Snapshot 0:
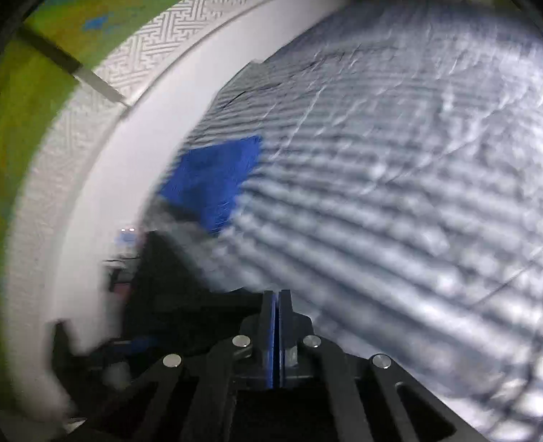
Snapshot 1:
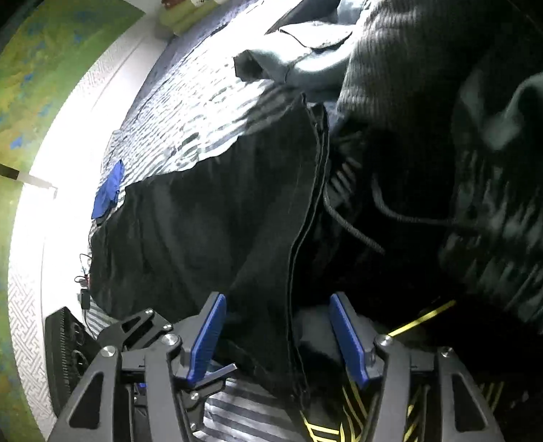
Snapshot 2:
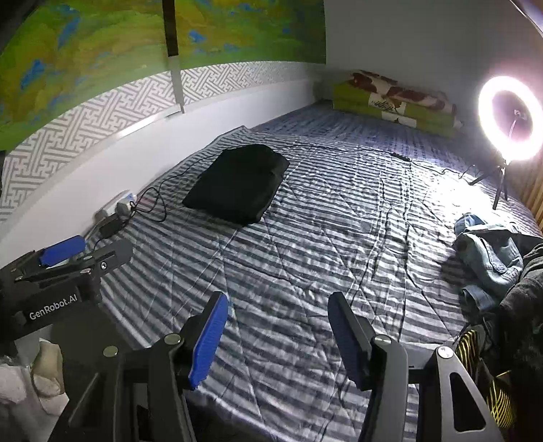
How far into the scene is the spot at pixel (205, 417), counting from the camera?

Approximately 7.7 inches.

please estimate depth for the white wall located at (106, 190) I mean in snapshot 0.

Approximately 19.1 inches.

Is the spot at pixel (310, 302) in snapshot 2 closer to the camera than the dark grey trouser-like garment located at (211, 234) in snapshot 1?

No.

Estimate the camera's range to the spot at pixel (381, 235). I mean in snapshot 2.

Approximately 16.6 inches.

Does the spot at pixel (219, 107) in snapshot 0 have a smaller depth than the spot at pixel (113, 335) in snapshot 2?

No.

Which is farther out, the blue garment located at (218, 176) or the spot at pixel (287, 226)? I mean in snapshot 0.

The blue garment located at (218, 176).

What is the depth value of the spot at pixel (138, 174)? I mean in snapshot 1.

Approximately 17.1 inches.

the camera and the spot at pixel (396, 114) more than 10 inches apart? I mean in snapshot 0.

No.

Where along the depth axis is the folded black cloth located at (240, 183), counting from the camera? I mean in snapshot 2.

Approximately 21.5 inches.

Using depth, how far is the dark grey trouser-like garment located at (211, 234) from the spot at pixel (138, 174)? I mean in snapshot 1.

Approximately 14.2 inches.

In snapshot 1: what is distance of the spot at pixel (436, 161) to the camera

Approximately 2.6 inches.

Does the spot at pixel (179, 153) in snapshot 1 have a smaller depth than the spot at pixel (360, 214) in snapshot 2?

Yes.

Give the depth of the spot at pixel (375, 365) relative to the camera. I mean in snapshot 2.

Approximately 2.5 inches.

